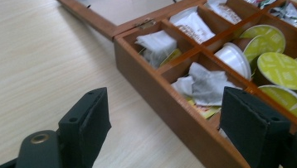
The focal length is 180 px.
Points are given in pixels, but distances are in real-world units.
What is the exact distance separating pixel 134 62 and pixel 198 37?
9.6cm

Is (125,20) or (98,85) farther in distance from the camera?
(125,20)

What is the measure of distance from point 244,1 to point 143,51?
0.568 feet

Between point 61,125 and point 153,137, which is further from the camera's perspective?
point 153,137

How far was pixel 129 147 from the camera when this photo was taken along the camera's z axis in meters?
0.17

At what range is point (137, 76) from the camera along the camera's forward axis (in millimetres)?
189

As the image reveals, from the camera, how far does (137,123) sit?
18.8cm

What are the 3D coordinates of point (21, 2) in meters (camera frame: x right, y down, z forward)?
(-0.216, -0.139, 0.305)

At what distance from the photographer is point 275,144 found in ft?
0.21

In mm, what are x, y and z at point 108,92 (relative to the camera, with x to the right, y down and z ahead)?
(-46, 10, 209)

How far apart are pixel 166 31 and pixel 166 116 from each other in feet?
0.33

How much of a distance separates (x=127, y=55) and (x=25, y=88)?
12.5 centimetres

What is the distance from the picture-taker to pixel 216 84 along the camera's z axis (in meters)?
0.16

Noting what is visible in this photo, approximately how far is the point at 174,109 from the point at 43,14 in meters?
0.27

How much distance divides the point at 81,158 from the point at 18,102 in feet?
0.56

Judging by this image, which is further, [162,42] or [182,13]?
[182,13]

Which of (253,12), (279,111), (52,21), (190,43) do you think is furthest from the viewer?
(52,21)

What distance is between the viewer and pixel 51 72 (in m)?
0.22

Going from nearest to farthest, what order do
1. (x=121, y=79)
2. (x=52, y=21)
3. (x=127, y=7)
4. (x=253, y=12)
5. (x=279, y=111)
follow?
(x=279, y=111), (x=121, y=79), (x=253, y=12), (x=52, y=21), (x=127, y=7)

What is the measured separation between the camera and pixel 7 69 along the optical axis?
21.7cm

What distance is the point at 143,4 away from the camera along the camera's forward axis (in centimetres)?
32.1

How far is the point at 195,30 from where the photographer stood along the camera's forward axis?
0.23m

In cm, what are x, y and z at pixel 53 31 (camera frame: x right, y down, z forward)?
(-14.0, -7.8, 26.6)
